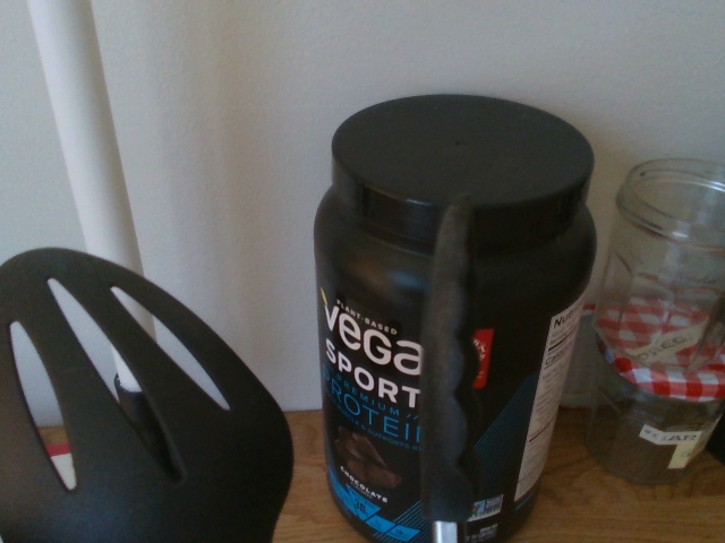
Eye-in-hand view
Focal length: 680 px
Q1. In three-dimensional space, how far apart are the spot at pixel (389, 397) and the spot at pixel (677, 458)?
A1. 8.2 in.

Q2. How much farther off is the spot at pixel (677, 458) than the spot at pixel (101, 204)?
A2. 4.8 in.

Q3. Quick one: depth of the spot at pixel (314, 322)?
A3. 17.1 in.

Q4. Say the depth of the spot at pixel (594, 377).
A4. 17.7 in.

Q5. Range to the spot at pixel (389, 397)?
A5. 12.2 in.

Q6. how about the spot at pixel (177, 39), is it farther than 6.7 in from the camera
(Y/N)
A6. Y.

